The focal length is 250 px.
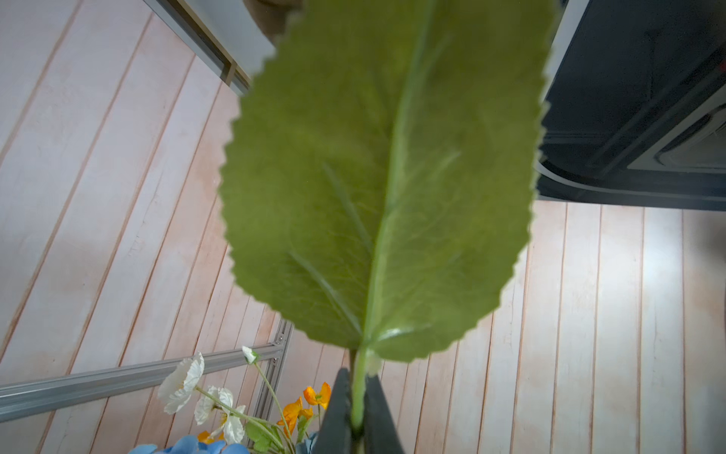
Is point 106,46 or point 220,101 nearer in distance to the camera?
point 106,46

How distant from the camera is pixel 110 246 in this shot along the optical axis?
41.5 cm

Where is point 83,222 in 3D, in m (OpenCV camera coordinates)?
(-0.410, -0.017, 0.383)

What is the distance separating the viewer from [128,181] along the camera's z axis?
42.6cm

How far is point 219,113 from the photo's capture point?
0.559 m

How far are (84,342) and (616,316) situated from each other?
3.401 ft

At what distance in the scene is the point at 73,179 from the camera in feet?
1.206

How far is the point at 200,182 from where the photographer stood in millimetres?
538

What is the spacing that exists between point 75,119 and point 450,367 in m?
0.865

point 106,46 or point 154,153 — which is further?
point 154,153

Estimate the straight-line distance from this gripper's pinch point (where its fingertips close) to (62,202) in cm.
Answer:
50.2

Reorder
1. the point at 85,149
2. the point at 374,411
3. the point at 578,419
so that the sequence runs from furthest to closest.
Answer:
the point at 578,419, the point at 85,149, the point at 374,411

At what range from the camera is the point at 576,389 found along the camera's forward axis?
570mm

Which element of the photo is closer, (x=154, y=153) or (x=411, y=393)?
(x=154, y=153)

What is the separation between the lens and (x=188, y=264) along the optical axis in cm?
53.6

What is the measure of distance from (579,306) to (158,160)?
0.951 meters

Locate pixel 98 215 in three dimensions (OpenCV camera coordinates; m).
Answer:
(-0.402, -0.028, 0.397)

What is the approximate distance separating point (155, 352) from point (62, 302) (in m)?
0.180

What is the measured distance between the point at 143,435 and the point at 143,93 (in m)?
0.596

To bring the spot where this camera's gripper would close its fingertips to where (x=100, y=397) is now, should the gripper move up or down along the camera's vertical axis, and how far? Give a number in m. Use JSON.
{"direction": "down", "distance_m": 0.203}

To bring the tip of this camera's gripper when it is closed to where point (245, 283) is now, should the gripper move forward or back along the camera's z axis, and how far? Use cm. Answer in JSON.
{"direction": "back", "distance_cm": 2.4}

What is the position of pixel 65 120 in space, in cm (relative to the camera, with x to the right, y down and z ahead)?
(-40.3, -14.9, 35.4)

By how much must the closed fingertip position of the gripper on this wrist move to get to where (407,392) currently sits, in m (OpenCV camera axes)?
(0.141, 0.349, 0.594)

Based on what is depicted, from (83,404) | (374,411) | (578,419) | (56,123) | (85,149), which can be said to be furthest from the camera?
(578,419)

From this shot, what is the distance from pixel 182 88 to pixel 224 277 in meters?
0.382

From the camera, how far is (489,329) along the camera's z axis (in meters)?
0.663

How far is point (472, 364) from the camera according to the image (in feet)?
2.150
